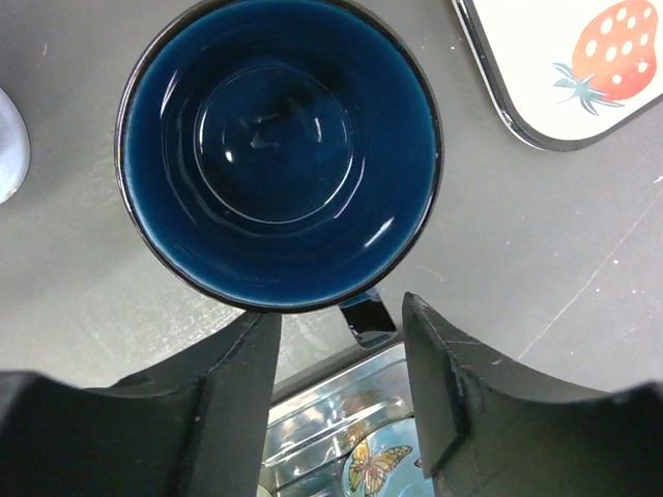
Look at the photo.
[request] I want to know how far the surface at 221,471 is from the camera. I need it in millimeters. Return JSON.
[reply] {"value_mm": 77}
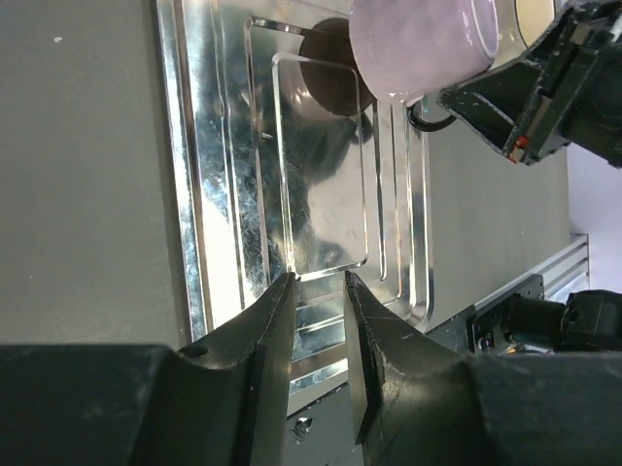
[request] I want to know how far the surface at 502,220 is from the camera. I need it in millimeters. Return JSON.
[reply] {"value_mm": 510}
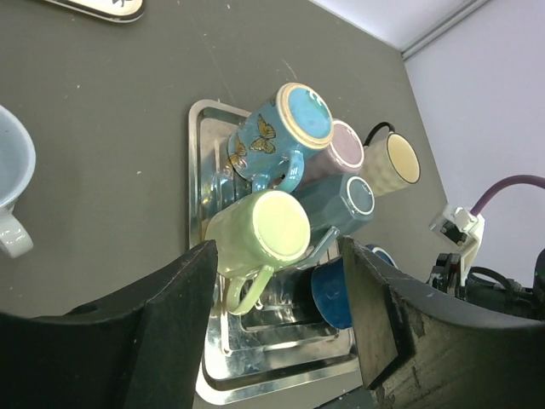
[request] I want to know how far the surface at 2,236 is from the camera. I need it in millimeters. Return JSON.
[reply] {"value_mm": 200}
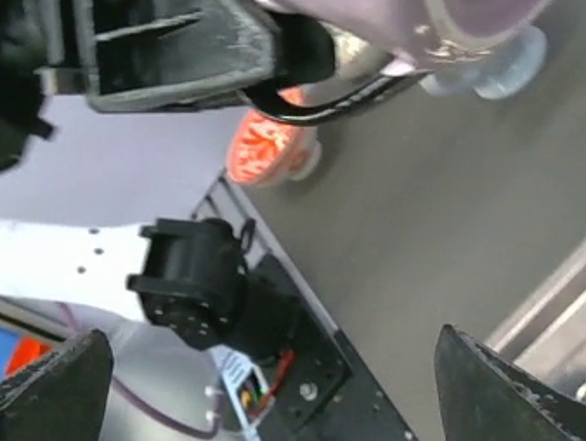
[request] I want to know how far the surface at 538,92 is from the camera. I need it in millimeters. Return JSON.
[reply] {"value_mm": 505}
